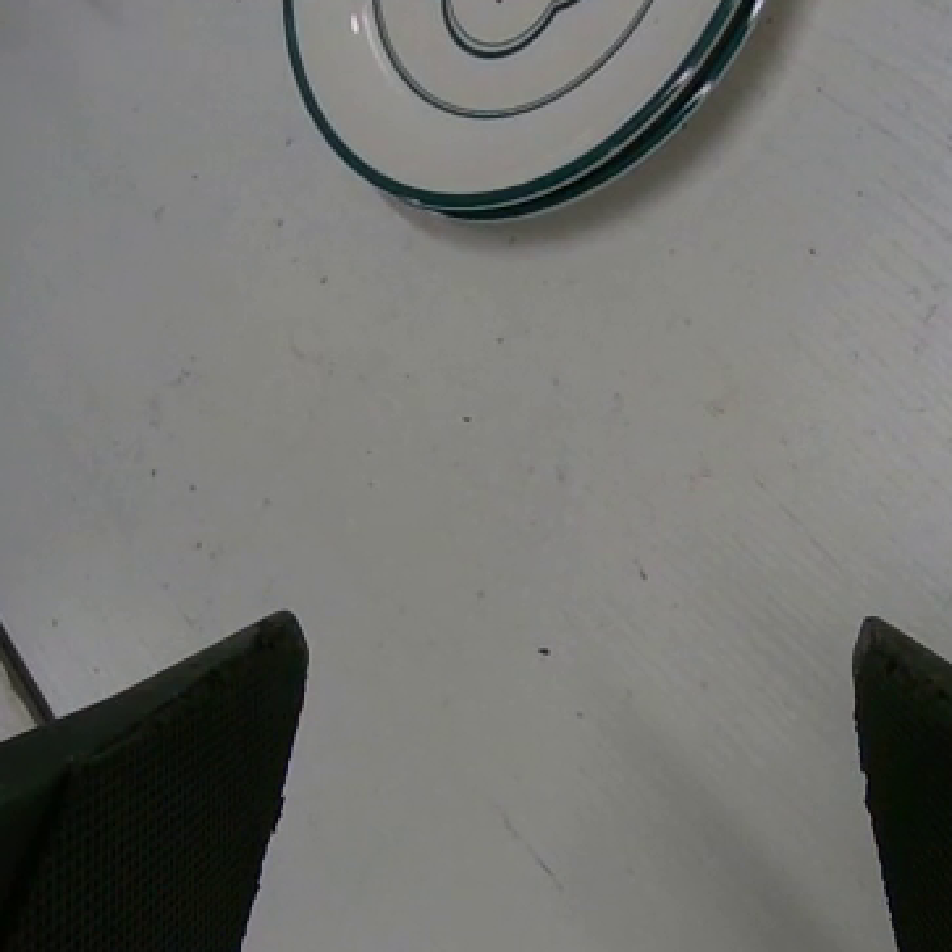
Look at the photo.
**Question:** What side-to-side motion aligns the claw with the white plate near column 489, row 32?
**Answer:** 3.6 cm left

**Question:** how far do I still have to push forward to be even with the white plate near column 489, row 32
**Answer:** 24.0 cm

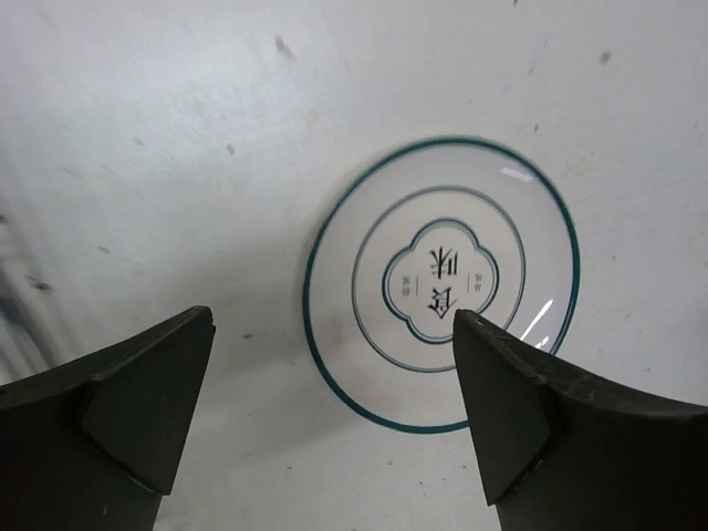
**Question:** What side-to-side motion aligns the claw with the white plate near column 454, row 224?
**Answer:** 7.2 cm right

**Question:** how far do I still have to push forward to be even with the white plate
**Answer:** 11.1 cm

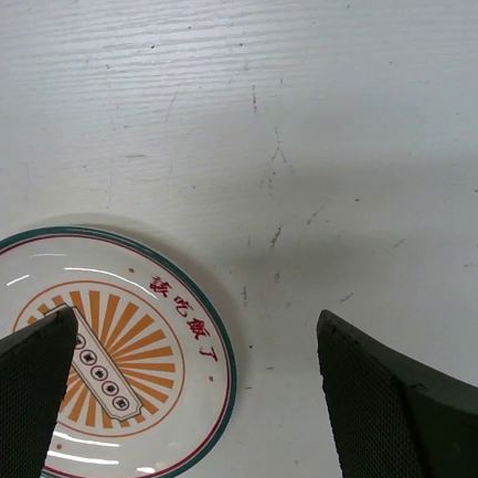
**Question:** What side-to-side motion aligns the claw with the white plate near column 148, row 403?
**Answer:** 4.2 cm left

**Question:** how far do I still have to push forward to be even with the white plate near column 148, row 403
**Answer:** 4.3 cm

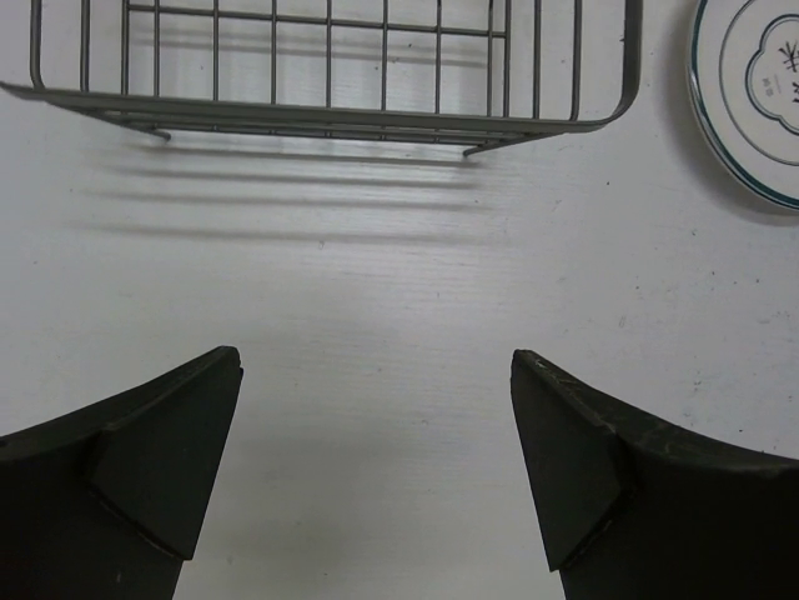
**Question:** What side-to-side motion aligns the claw with the white plate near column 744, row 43?
**Answer:** 23.6 cm right

**Question:** how far do I still have to push forward to be even with the white plate
**Answer:** 25.5 cm

